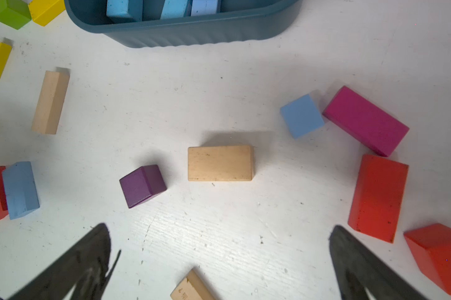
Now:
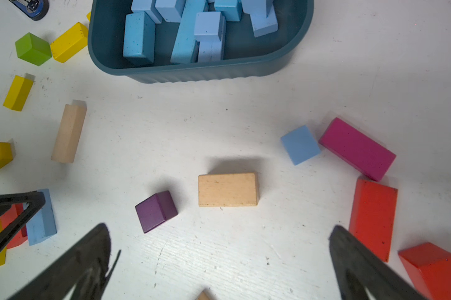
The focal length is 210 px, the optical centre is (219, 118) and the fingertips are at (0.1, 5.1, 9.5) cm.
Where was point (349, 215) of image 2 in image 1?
[352, 194]
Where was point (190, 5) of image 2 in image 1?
out of view
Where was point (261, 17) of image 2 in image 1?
out of view
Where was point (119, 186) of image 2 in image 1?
[105, 159]
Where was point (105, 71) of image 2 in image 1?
[83, 28]
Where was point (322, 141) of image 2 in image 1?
[326, 112]
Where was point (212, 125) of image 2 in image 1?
[205, 95]
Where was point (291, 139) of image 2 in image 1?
[292, 110]
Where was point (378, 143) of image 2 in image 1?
[389, 115]
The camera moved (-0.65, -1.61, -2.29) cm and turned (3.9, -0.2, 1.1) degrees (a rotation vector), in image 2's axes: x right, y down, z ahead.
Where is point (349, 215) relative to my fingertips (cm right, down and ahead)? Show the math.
In image 1: (352, 194)
Lens distortion: small
Corrected for the turn = (352, 194) rotated by (-3.9, 0.2, -1.1) degrees = (358, 208)
Shift in x = 358 - 349 = 9 px, too small to triangulate
Estimated depth ≈ 20.6 cm
Right of the camera ≈ 12.8 cm
Down from the camera ≈ 9.0 cm
From the fingertips = (right, down, depth) - fingertips = (12.8, 9.0, 20.6) - (0.1, 5.1, 9.5) = (12.7, 3.9, 11.1) cm
Would the fingertips close on that exact spot? no
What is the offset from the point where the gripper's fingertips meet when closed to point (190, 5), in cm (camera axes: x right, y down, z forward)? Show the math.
In image 1: out of view, so can't triangulate
Estimated depth ≈ 27.8 cm
Right of the camera ≈ -3.9 cm
Down from the camera ≈ -14.0 cm
From the fingertips = (right, down, depth) - fingertips = (-3.9, -14.0, 27.8) - (0.1, 5.1, 9.5) = (-4.0, -19.1, 18.3) cm
Would the fingertips close on that exact spot? no
